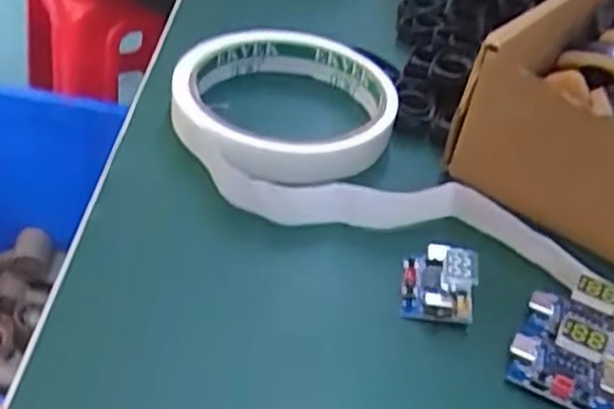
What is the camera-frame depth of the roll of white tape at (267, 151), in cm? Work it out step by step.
Edge pixels: (170, 105), (399, 105)
True size across the line of sight: about 9.4 cm
Size in pixels = 399 - 170 = 229 px
Focal length: about 740 px
Depth = focal length * true size / size in pixels = 740 * 9.4 / 229 = 30.4 cm
